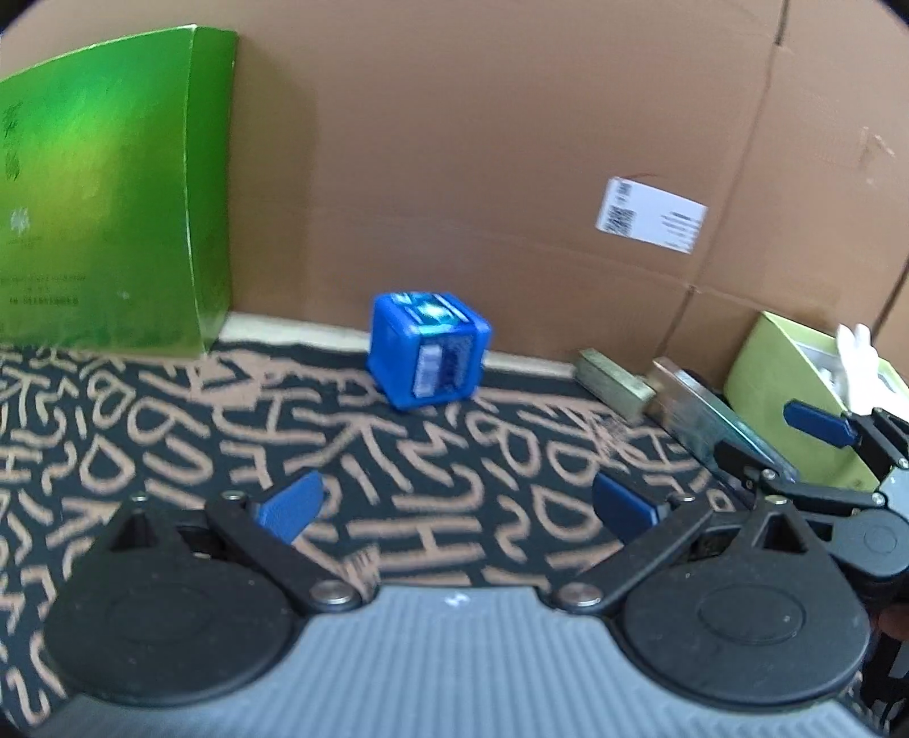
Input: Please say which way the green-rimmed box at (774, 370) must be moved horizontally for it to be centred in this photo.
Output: left
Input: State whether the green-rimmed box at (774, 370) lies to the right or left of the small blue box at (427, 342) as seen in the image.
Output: right
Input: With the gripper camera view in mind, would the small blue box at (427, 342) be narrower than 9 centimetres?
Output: yep
